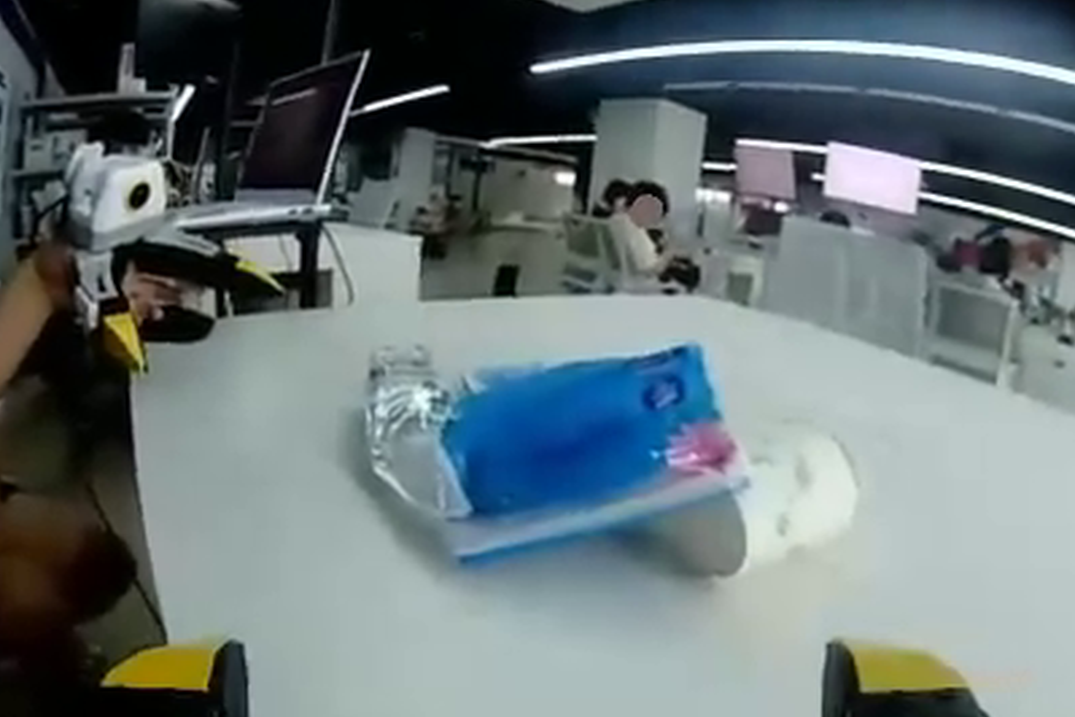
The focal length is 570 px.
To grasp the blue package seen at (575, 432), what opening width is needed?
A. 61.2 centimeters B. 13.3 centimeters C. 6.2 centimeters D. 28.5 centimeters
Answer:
C.
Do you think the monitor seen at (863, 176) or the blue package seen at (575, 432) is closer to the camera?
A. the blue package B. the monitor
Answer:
A.
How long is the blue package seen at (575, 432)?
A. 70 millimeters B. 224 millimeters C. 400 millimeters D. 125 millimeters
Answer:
D.
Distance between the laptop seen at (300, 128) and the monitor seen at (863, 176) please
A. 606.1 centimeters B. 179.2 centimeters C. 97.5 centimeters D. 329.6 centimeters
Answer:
D.
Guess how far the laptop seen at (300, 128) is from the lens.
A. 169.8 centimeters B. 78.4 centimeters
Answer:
B.
